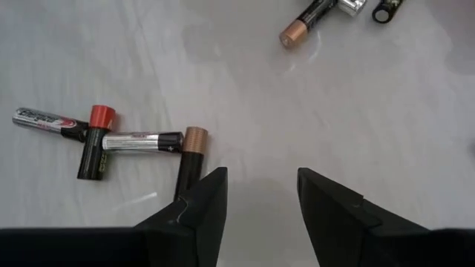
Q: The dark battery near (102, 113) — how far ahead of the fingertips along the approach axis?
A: 5.3 centimetres.
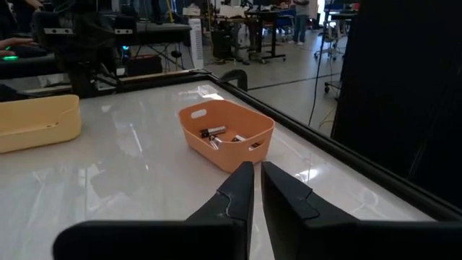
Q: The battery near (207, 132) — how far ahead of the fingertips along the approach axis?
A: 29.1 centimetres.
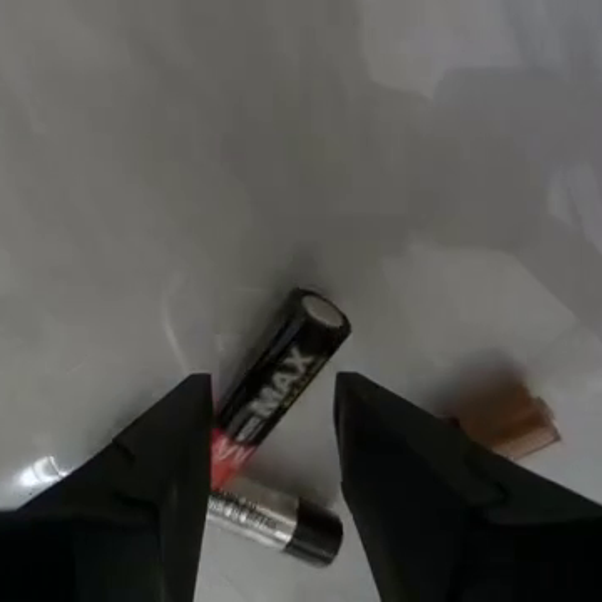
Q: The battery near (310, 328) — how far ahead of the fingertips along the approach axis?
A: 0.7 centimetres.
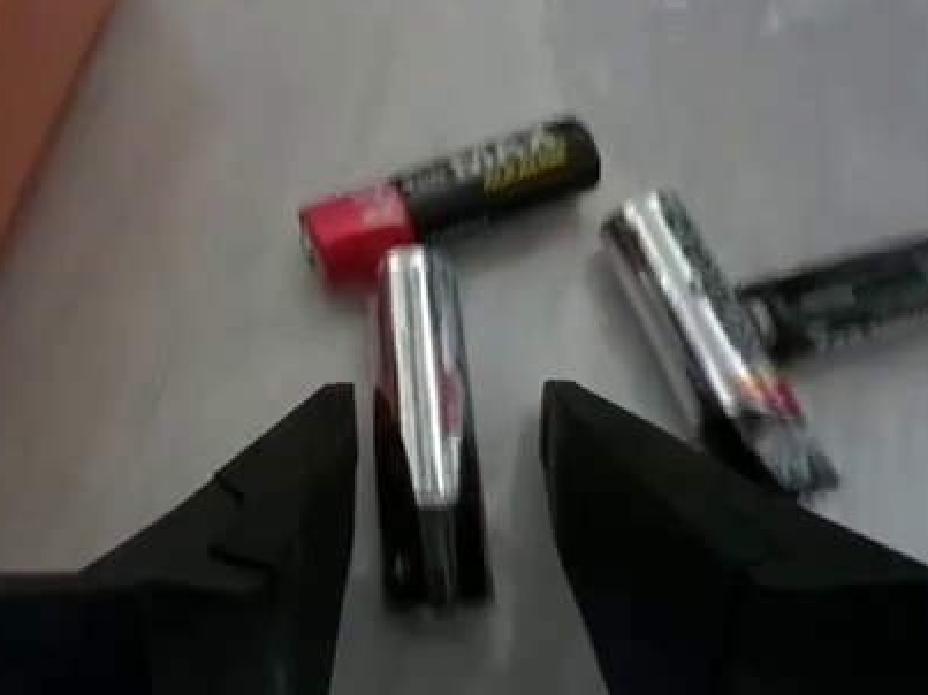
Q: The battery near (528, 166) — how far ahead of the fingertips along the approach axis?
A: 2.4 centimetres.
